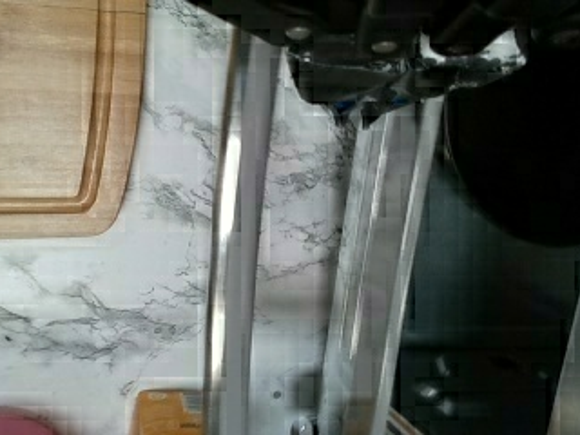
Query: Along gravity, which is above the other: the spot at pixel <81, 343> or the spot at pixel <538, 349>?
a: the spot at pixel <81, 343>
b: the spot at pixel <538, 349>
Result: b
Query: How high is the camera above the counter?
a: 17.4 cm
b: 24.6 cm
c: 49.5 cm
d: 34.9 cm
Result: d
